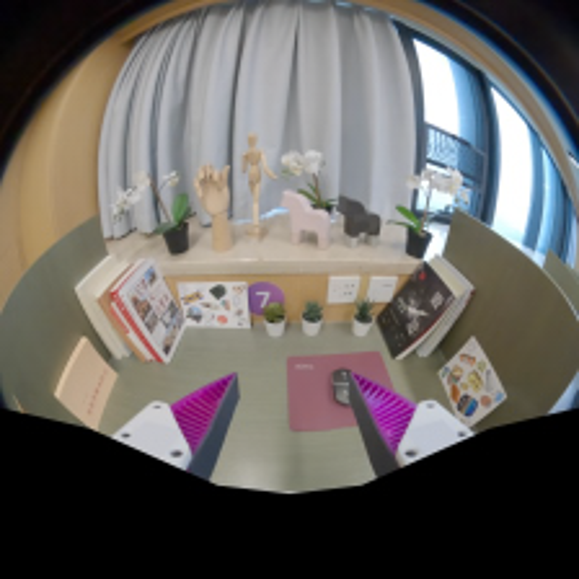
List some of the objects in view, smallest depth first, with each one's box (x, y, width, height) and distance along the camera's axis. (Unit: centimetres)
- book: [416, 256, 60, 101]; 43.8 cm
- white potted orchid: [388, 168, 80, 90]; 45.6 cm
- red mouse pad: [287, 352, 106, 80]; 45.9 cm
- book: [111, 258, 75, 104]; 48.6 cm
- black computer mouse: [331, 370, 21, 36]; 49.3 cm
- wooden hand model: [194, 165, 39, 86]; 52.0 cm
- book: [377, 261, 78, 98]; 53.7 cm
- white potted orchid: [282, 150, 54, 62]; 57.6 cm
- wooden mannequin figure: [243, 132, 34, 106]; 57.9 cm
- white potted orchid: [111, 171, 83, 82]; 58.0 cm
- black animal figurine: [336, 196, 44, 52]; 60.1 cm
- pink animal figurine: [282, 191, 49, 57]; 60.5 cm
- small potted succulent: [352, 297, 23, 39]; 61.3 cm
- small potted succulent: [302, 300, 21, 36]; 61.5 cm
- small potted succulent: [264, 302, 23, 34]; 63.1 cm
- purple round sign: [248, 282, 36, 33]; 63.3 cm
- sticker sheet: [178, 282, 73, 46]; 63.5 cm

